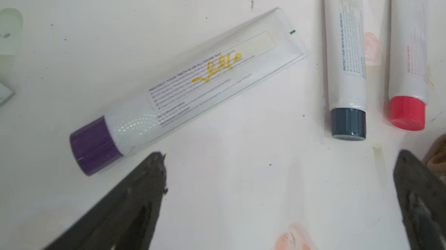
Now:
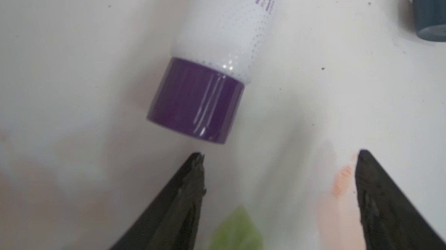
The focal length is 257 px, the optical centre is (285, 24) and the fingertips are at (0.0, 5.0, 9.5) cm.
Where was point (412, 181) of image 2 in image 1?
[330, 244]
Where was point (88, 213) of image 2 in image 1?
out of view
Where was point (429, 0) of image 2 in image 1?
[335, 117]
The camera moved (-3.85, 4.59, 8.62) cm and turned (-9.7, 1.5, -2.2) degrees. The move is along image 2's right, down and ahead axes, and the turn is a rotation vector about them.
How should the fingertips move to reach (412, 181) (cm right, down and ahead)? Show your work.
In image 1: (330, 244)
Lens distortion: small
Corrected for the turn = (330, 244) rotated by (9.7, -1.5, 2.2) degrees = (312, 178)
Parallax in x = 312 − 412 = -100 px
Pixels from centre = 312 − 285 = 27 px
Depth = (focal length × move right − pixels from centre × move ahead) ÷ parallax = (257 × (-3.85) − 27 × 8.62) ÷ (-100) = (-989.45 − 232.74) ÷ (-100) = -1222.19 ÷ (-100) = 12.2 cm
Right of the camera ≈ 6.1 cm
Down from the camera ≈ 7.0 cm
From the fingertips = (right, down, depth) − fingertips = (6.1, 7.0, 12.2) − (0.0, 5.0, 9.5) = (6.1, 2.0, 2.7) cm
Between the fingers? no
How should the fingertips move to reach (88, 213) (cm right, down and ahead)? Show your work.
In image 1: out of view, so can't triangulate
Estimated depth ≈ 8.4 cm
Right of the camera ≈ -6.4 cm
Down from the camera ≈ 5.8 cm
From the fingertips = (right, down, depth) − fingertips = (-6.4, 5.8, 8.4) − (0.0, 5.0, 9.5) = (-6.4, 0.8, -1.1) cm
Between the fingers? no
